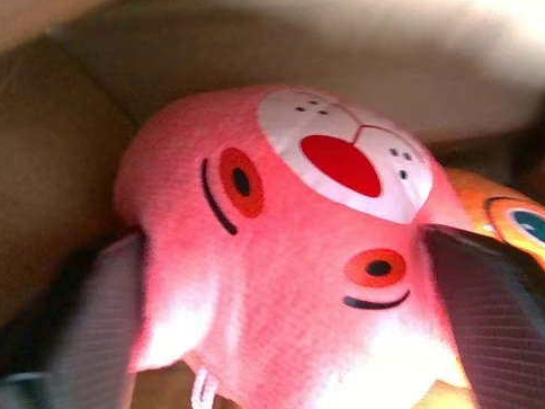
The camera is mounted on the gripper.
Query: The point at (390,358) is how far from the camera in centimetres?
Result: The camera sees the point at (390,358) at a depth of 9.4 centimeters.
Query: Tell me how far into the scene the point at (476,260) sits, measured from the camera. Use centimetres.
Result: The point at (476,260) sits 8.4 centimeters from the camera.
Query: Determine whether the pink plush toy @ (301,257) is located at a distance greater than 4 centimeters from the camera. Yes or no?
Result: yes
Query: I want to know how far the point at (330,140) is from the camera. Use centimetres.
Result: The distance from the camera to the point at (330,140) is 10.8 centimeters.
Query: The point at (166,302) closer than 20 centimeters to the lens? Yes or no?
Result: yes
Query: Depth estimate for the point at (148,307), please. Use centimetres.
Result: The point at (148,307) lies at roughly 9.1 centimeters from the camera.
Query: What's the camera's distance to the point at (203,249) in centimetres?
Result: The depth at the point at (203,249) is 9.5 centimeters.
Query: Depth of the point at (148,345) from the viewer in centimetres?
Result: Looking through the camera, the point at (148,345) is about 9.0 centimeters away.
